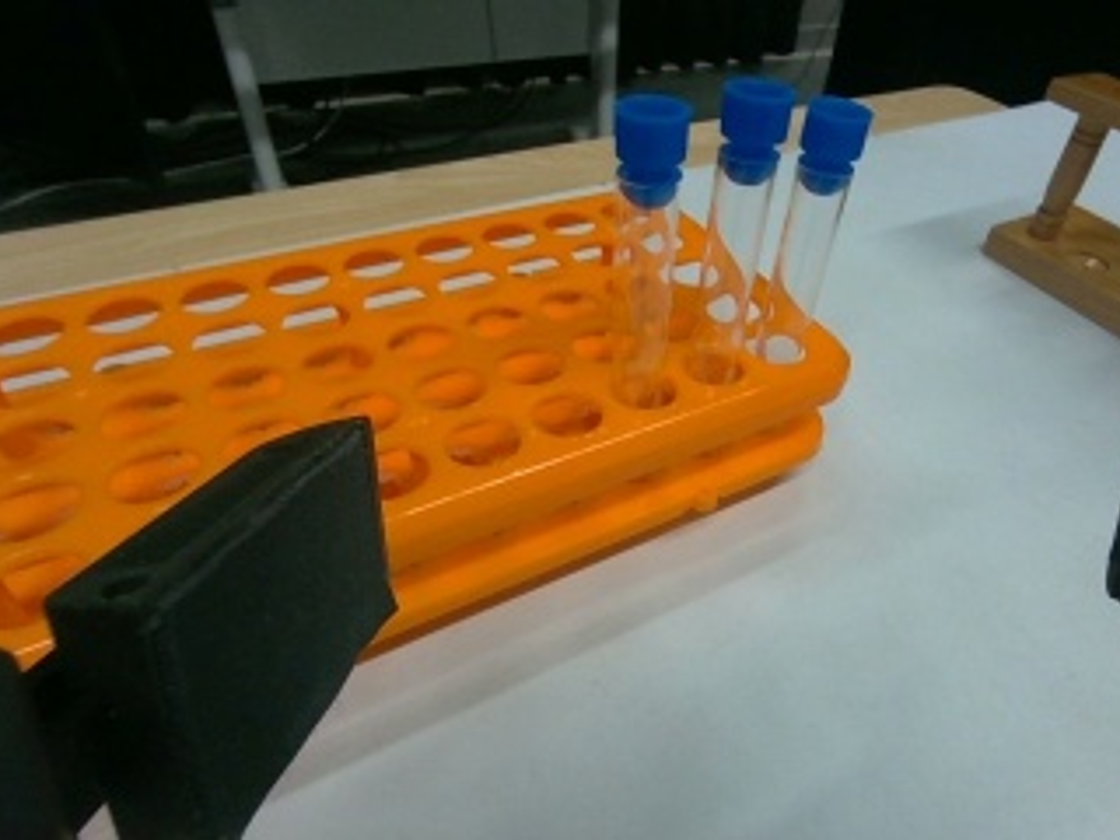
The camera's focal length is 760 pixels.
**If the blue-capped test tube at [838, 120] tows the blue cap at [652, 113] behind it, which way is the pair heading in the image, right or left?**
right

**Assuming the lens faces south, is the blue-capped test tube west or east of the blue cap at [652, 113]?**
west

